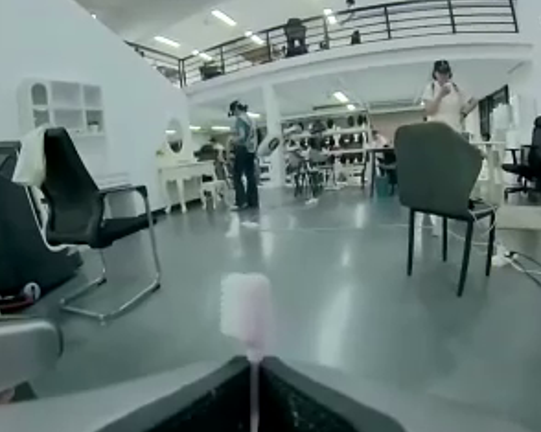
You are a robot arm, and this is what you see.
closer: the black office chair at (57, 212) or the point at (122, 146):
The black office chair at (57, 212).
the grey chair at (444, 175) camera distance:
111 cm.
